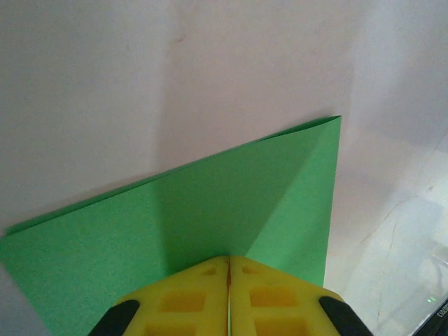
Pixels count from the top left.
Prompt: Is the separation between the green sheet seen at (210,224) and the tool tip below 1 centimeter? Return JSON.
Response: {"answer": false}

